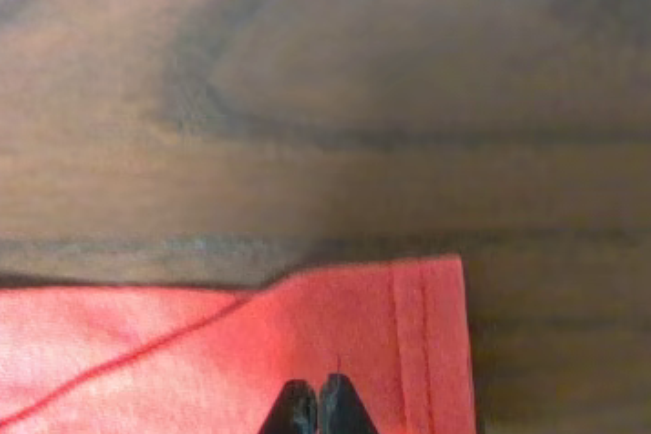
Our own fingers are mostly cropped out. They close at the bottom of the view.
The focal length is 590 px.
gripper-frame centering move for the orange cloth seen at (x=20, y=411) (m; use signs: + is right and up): (-0.066, -0.024)
